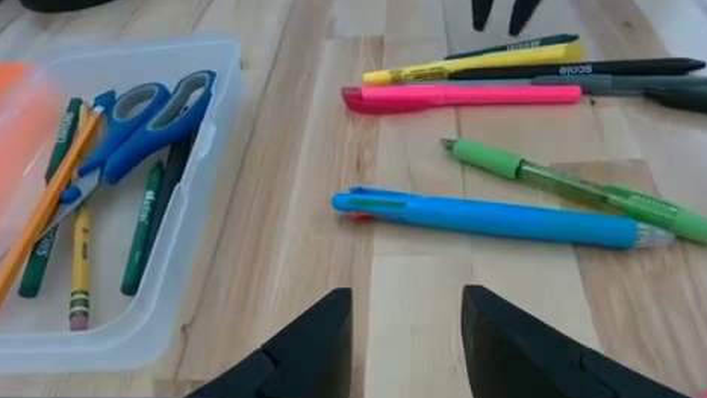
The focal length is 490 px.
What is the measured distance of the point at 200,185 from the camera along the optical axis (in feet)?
0.788

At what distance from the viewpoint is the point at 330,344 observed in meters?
0.075

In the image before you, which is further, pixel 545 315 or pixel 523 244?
pixel 523 244

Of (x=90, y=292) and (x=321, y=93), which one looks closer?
(x=90, y=292)

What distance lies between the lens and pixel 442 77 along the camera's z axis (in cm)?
31.2

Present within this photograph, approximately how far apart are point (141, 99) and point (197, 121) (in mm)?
62

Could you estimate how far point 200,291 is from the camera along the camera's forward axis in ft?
0.735

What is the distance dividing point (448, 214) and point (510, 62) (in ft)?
0.445

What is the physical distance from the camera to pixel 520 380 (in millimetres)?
73

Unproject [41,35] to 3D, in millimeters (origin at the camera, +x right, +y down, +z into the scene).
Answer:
(-281, -147, 455)

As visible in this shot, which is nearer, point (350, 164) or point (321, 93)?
point (350, 164)

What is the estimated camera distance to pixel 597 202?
0.221m

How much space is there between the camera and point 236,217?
10.02 inches

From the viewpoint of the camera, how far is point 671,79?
276 millimetres

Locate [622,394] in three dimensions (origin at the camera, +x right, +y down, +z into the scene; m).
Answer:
(0.033, 0.024, 0.058)

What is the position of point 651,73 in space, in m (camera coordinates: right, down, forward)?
(0.174, -0.073, 0.284)

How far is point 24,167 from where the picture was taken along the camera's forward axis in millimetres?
301

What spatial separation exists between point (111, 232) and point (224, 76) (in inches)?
4.20

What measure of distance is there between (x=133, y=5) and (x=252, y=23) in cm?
14.4

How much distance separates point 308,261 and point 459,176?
89mm

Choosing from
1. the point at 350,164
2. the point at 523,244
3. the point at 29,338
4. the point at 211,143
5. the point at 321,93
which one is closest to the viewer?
the point at 29,338

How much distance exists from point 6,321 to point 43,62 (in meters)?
0.186

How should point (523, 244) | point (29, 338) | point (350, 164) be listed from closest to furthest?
point (29, 338) < point (523, 244) < point (350, 164)
